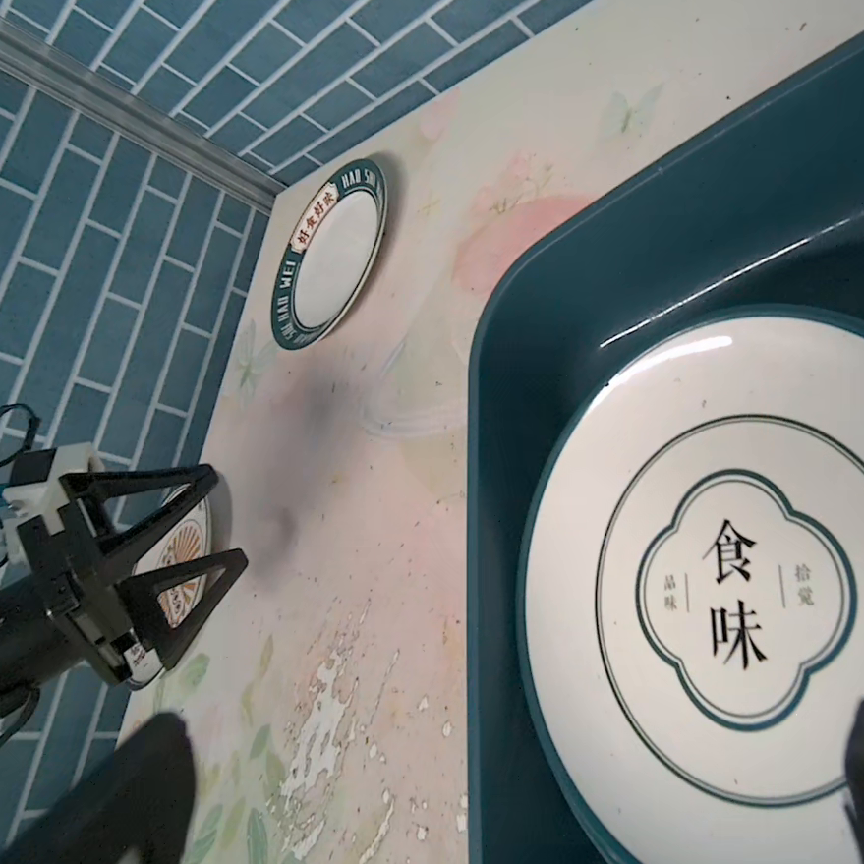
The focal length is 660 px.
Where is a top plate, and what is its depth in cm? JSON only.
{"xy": [337, 232], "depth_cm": 65.0}
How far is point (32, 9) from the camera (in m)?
0.642
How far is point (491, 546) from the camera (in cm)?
29.0
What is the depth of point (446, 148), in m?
0.561
